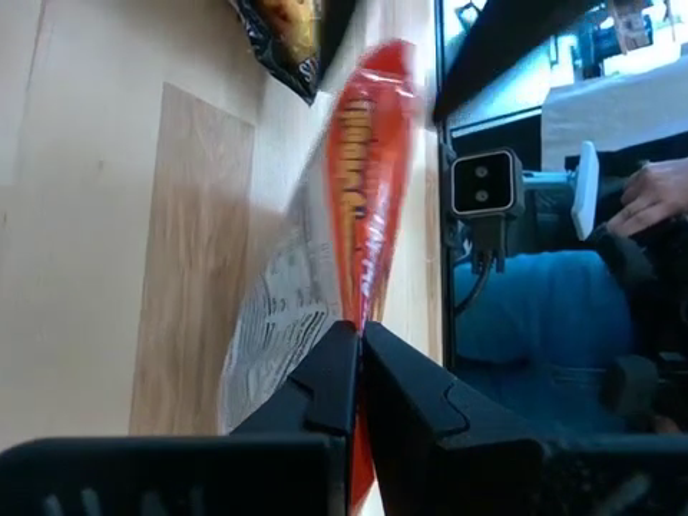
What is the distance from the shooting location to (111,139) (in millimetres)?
148

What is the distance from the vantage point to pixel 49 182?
5.14 inches

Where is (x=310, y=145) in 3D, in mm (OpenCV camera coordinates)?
(-17, -57, 236)

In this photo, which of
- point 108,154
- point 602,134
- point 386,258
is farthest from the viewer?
point 602,134

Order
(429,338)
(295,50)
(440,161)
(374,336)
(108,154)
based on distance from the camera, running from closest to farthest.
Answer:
(374,336) < (108,154) < (295,50) < (429,338) < (440,161)

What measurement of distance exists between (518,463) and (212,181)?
16.4 cm

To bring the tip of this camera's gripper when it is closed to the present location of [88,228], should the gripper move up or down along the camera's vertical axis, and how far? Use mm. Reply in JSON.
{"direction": "up", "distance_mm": 29}

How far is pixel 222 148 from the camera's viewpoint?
188 millimetres

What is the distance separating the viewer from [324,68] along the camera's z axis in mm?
209

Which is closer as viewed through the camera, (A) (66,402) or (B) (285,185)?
(A) (66,402)

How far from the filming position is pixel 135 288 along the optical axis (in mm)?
150

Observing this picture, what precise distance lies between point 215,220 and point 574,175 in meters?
1.314

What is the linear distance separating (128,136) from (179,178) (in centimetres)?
2.3

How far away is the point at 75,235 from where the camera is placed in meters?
0.135

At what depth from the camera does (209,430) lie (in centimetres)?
16.8

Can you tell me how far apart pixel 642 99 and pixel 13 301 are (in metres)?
2.096

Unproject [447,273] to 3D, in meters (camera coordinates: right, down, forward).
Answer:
(0.076, 0.011, 0.347)

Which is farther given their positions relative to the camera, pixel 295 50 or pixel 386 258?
pixel 295 50

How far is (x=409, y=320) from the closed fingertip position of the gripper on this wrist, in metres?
0.196

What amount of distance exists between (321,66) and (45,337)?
0.155 metres

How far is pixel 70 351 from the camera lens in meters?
0.131

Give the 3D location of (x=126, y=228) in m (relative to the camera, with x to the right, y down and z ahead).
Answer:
(-0.072, -0.010, 0.149)

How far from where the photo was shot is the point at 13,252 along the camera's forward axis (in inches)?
4.76

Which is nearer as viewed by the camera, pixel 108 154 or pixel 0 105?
pixel 0 105

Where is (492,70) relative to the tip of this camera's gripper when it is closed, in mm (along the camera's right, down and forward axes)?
(36, -69, 14)

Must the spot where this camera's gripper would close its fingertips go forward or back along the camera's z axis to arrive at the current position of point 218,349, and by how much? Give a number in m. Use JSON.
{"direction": "forward", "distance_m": 0.066}
